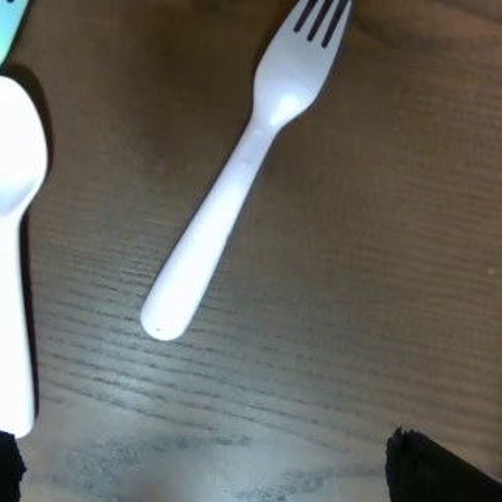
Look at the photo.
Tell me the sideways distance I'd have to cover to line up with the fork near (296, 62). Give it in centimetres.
Right: 3.8 centimeters.
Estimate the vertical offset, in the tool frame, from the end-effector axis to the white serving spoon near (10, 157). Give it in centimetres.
Up: 2.7 centimeters.
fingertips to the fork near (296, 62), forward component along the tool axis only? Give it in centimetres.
13.9 centimeters.
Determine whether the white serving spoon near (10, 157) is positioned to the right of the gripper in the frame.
No.
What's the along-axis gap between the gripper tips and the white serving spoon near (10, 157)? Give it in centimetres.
13.6 centimeters.
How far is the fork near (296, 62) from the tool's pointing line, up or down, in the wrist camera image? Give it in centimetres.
Up: 6.2 centimeters.
